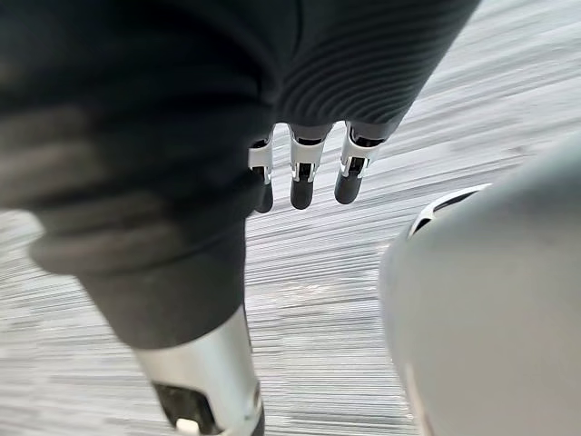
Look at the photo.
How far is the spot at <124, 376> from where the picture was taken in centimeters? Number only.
71.4
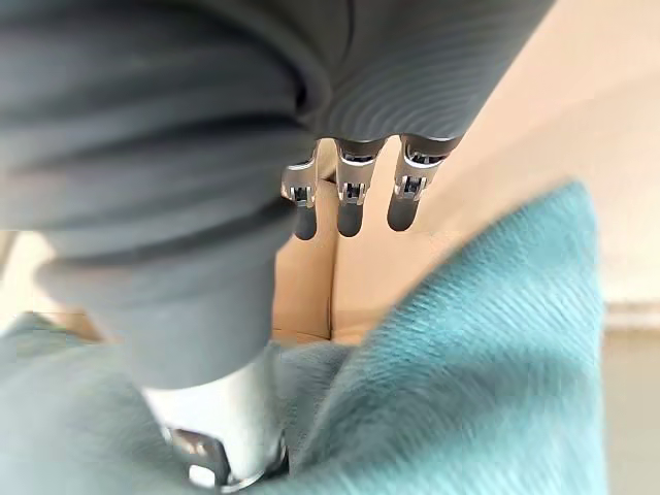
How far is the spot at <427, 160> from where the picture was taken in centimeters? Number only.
12.0
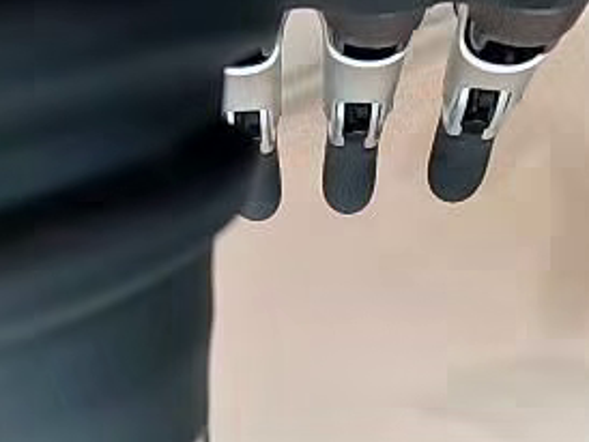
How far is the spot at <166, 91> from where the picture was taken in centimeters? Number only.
5.5
